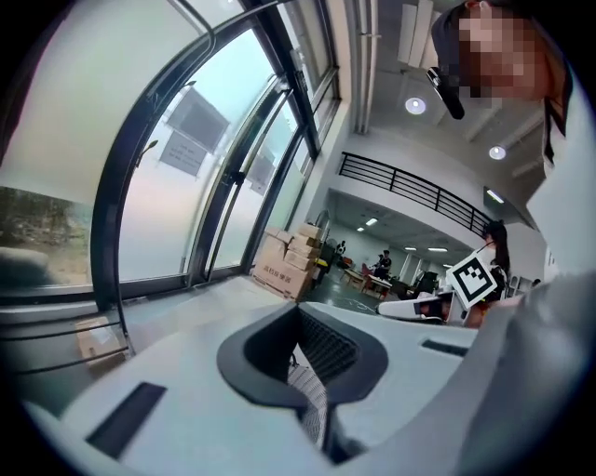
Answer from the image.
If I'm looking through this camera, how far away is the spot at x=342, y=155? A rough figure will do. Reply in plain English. The distance from the camera to the spot at x=342, y=155 is 3.9 m.
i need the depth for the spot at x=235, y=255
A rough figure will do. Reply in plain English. From the look of it, the spot at x=235, y=255 is 1.7 m from the camera.
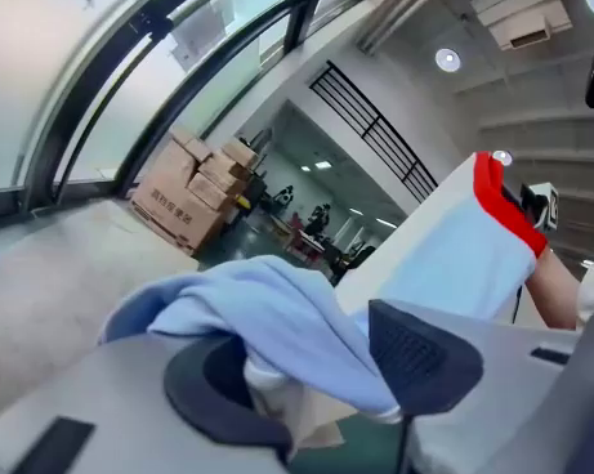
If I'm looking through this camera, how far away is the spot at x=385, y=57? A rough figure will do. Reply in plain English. The distance from the camera to the spot at x=385, y=57 is 3.2 m.
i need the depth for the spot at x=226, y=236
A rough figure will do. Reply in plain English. From the look of it, the spot at x=226, y=236 is 2.6 m from the camera.
